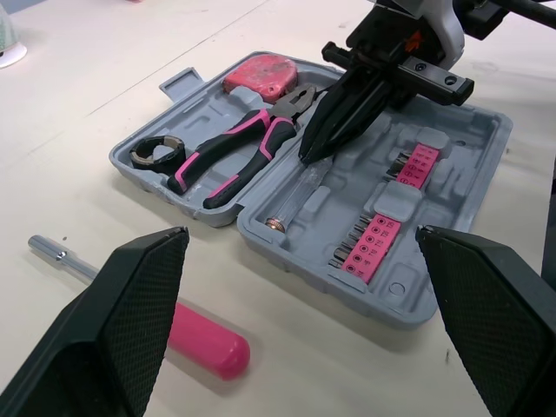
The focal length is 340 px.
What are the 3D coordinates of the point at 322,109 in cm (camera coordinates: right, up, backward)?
(3.0, 6.7, -23.1)

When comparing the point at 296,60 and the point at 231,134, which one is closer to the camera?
the point at 231,134

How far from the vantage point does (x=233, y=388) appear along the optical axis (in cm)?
16.7

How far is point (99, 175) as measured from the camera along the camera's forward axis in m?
0.272

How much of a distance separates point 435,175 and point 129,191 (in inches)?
8.66

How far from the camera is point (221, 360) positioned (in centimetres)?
15.6

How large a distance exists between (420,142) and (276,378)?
18.0 cm

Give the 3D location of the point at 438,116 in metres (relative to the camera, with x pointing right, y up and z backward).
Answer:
(0.124, 0.071, -0.264)

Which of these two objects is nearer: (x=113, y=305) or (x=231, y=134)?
(x=113, y=305)

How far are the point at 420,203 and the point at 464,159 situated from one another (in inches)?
2.63

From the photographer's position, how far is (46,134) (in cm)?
31.9

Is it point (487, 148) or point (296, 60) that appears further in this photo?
point (296, 60)

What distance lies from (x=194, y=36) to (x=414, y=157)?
0.345 metres

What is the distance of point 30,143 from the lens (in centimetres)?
31.1

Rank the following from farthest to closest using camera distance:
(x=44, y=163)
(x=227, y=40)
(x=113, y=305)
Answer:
(x=227, y=40) → (x=44, y=163) → (x=113, y=305)

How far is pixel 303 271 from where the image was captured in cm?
18.6

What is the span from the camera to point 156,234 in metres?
0.088

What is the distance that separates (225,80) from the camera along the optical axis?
1.021ft

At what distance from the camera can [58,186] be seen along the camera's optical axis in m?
0.268

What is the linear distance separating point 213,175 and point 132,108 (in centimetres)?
14.8

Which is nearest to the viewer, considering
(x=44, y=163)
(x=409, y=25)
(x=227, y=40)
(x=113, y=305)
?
(x=113, y=305)

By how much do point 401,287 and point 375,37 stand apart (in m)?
0.144

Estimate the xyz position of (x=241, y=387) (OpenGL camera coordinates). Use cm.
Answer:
(-1.8, -8.8, -16.7)
